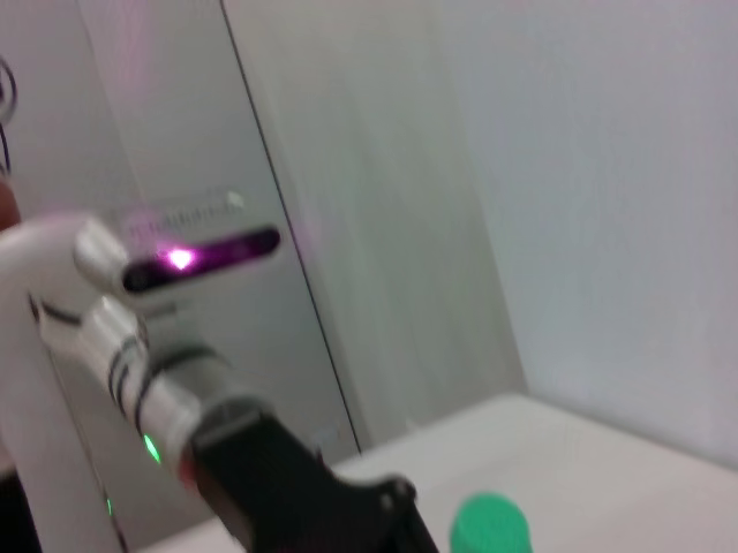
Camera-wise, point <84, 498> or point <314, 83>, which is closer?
point <314, 83>

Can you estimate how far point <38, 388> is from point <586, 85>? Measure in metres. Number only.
1.46

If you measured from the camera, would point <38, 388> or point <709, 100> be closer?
point <709, 100>

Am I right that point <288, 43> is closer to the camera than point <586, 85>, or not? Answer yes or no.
no

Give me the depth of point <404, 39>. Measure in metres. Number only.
0.97

